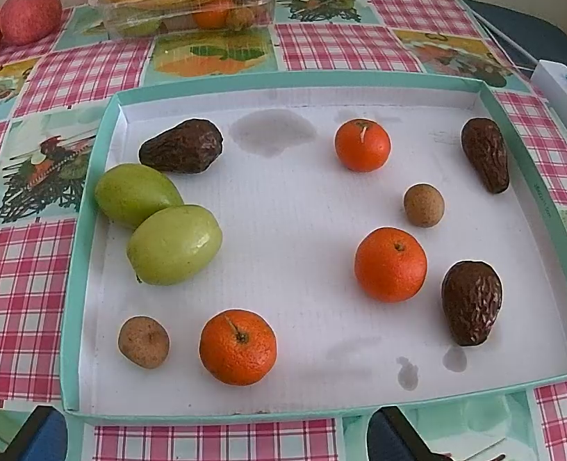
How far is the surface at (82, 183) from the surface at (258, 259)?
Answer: roughly 14.5 cm
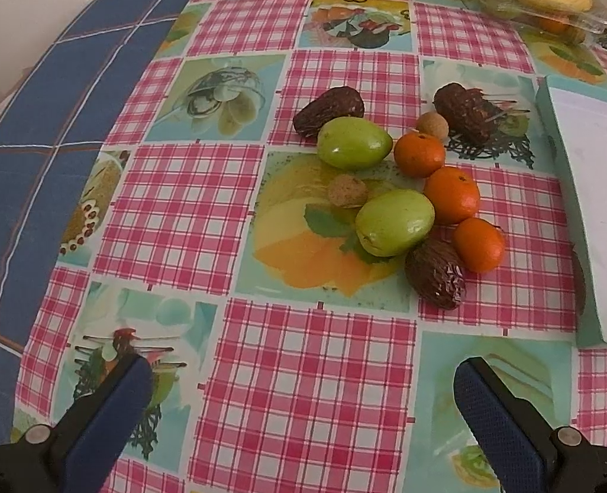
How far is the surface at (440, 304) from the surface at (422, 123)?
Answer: roughly 13.8 cm
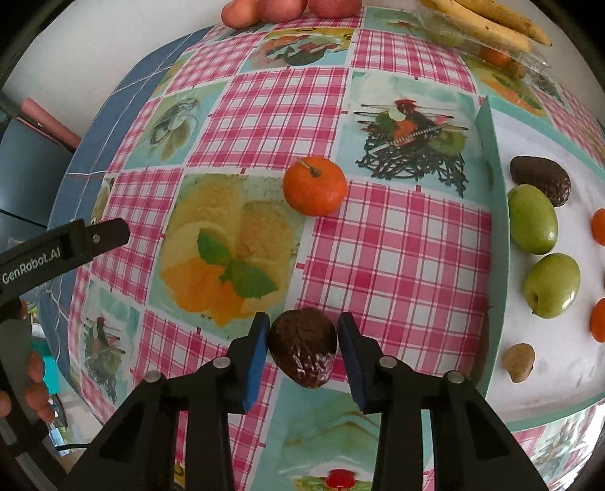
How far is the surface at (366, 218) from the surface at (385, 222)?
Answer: roughly 1.2 cm
